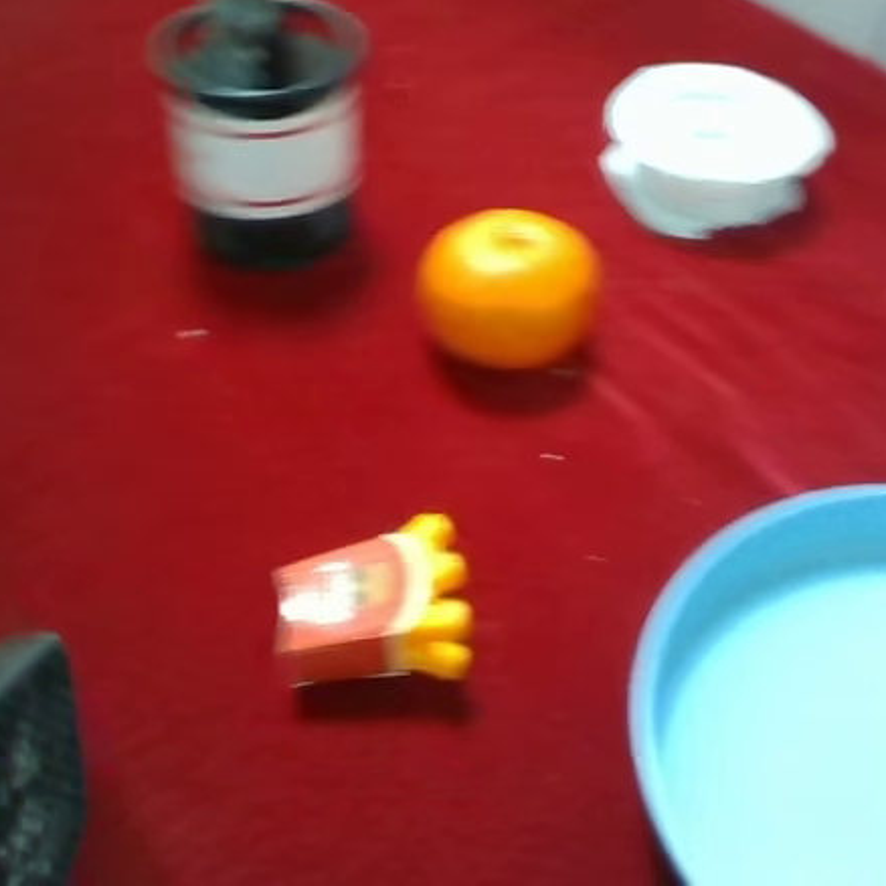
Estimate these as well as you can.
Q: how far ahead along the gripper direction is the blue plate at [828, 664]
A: about 27.1 cm
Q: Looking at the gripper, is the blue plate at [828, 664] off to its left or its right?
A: right
